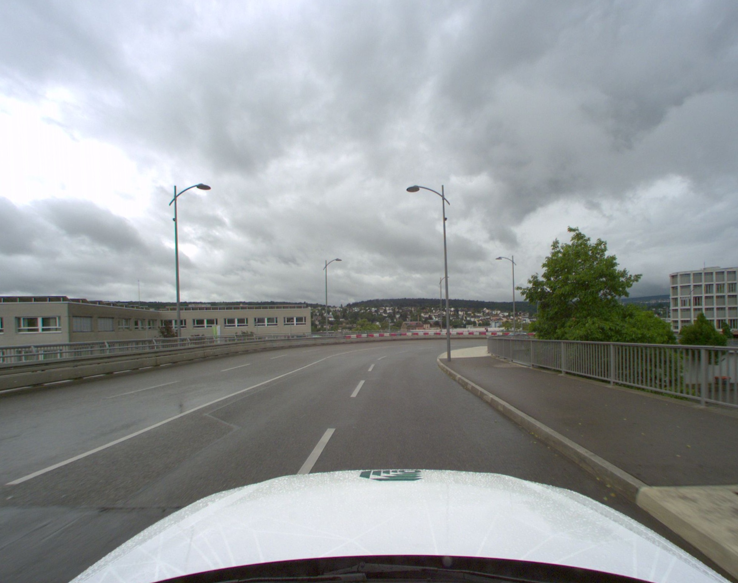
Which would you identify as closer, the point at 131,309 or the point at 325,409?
the point at 325,409

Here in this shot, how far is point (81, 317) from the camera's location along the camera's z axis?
41823 millimetres

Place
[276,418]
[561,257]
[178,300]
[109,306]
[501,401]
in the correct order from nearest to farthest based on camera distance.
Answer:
1. [276,418]
2. [501,401]
3. [561,257]
4. [178,300]
5. [109,306]

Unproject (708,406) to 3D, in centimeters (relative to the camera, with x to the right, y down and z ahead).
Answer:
(548, 183, 561)

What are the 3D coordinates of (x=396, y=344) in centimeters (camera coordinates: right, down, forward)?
(289, 541, 3777)

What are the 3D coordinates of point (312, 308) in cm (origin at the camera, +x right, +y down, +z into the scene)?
(-1013, 328, 6810)

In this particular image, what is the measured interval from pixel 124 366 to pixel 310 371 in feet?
22.8

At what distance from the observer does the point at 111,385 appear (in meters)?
11.5

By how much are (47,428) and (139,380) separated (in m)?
6.54

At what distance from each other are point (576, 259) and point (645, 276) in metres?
2.23

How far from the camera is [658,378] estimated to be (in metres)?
40.0

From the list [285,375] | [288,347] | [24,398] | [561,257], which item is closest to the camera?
[24,398]

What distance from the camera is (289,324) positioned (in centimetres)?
6742

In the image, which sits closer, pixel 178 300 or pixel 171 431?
pixel 171 431

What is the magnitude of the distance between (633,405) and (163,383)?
12.2 meters

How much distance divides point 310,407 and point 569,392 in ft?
18.0

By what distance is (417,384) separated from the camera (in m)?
10.6

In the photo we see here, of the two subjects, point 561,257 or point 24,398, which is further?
point 561,257

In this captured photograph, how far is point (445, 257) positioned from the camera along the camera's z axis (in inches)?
725

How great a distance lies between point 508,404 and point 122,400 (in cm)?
858

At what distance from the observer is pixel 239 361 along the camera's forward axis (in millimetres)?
19150

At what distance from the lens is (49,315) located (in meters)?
38.8

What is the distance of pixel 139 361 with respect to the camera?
15.1 m
